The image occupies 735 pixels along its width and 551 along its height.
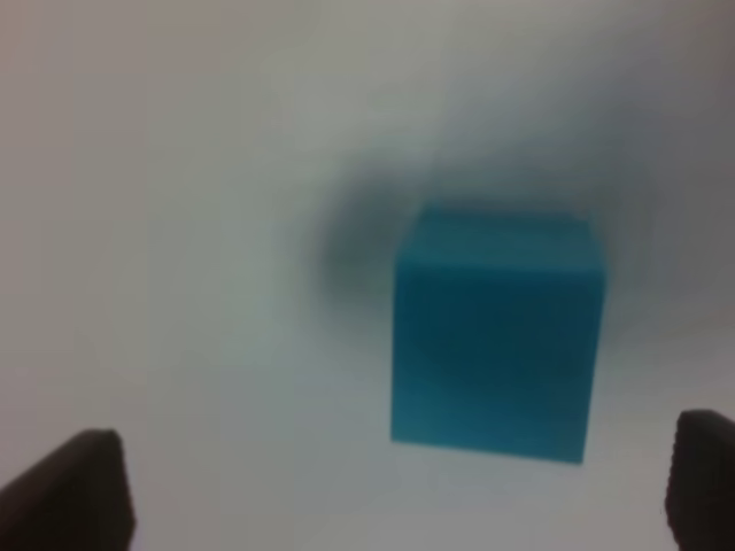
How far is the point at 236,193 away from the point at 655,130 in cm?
10.0

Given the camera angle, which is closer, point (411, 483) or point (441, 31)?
point (441, 31)

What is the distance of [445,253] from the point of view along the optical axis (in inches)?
5.50

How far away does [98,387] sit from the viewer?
0.204 metres

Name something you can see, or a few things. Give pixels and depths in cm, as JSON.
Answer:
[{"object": "cube", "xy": [495, 333], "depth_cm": 13.4}]

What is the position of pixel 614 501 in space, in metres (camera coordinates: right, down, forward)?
(0.062, 0.055, 0.174)

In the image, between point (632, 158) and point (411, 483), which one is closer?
point (632, 158)

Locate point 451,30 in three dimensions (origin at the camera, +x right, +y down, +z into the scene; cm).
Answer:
(1.9, -5.6, 15.5)

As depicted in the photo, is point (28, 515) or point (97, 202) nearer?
point (28, 515)

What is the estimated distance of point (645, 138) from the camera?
15.2cm

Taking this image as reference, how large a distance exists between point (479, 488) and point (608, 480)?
3.2 cm

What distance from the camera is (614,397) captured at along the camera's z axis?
16.9 centimetres

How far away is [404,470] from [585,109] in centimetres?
10.2

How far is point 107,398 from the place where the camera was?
8.03 inches

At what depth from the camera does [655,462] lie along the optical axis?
0.170 m

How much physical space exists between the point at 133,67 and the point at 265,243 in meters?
0.055

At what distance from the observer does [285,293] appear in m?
0.182

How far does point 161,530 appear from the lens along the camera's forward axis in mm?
212
